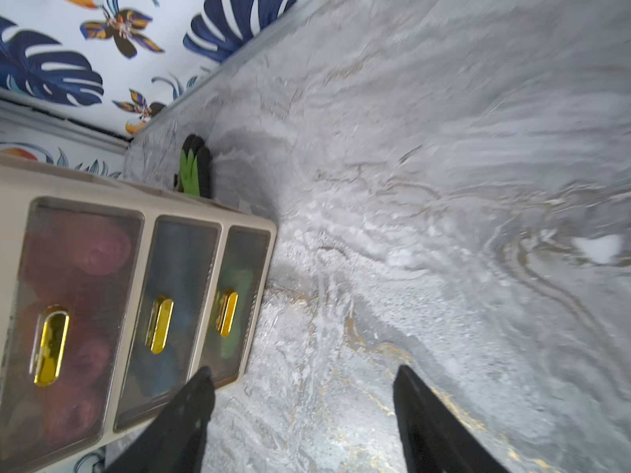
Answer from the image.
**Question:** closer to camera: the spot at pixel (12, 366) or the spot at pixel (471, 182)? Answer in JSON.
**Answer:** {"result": "spot at pixel (12, 366)"}

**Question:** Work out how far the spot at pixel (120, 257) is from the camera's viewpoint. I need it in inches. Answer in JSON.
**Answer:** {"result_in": 7.5}

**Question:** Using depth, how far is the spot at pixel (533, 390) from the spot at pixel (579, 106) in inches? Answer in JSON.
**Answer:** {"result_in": 7.5}

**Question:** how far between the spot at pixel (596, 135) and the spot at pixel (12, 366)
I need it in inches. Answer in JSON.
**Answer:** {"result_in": 16.1}

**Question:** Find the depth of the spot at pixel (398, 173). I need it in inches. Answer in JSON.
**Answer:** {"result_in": 10.3}

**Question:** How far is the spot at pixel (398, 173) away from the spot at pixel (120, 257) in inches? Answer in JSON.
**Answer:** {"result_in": 9.7}

